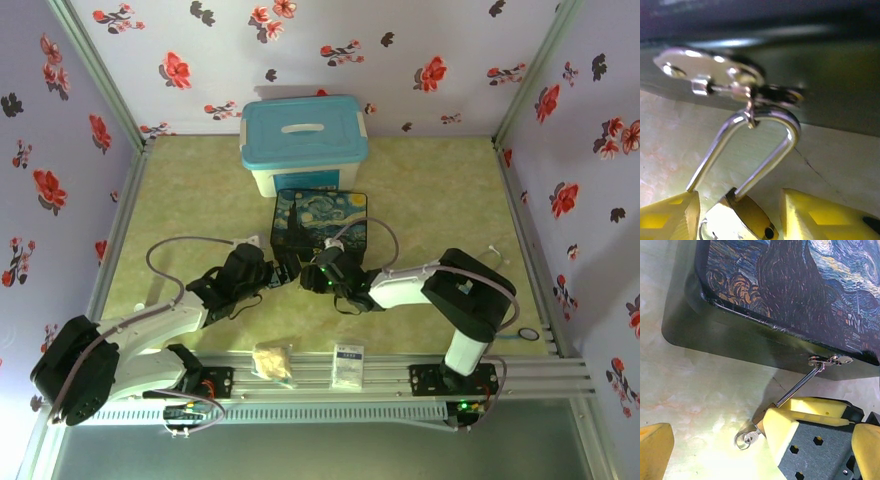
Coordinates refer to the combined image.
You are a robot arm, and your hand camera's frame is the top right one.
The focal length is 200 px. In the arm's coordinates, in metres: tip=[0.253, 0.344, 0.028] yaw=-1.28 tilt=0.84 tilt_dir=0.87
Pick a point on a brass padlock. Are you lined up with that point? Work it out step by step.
Brass padlock: pixel (736, 222)
Where the gripper would land if it went straight down: (739, 198)
Error right in the image ≈ 0.002 m
Error up in the image ≈ -0.009 m
Image right, in the arm's axes = (cos(yaw), sin(yaw)) = (cos(-1.28), sin(-1.28)) = (0.287, -0.958)
Image up, in the arm's axes = (-sin(yaw), cos(yaw)) = (0.958, 0.287)
Move = error right × image right + error up × image up = 0.002 × (0.287, -0.958) + (-0.009) × (0.958, 0.287) = (-0.008, -0.004) m
Goal = tip + move = (0.253, 0.344) + (-0.008, -0.004) = (0.245, 0.340) m
Distance to move = √((-0.008)² + (-0.004)²) = 0.009 m
Lined up (within 0.02 m)? 0.009 < 0.02, so yes
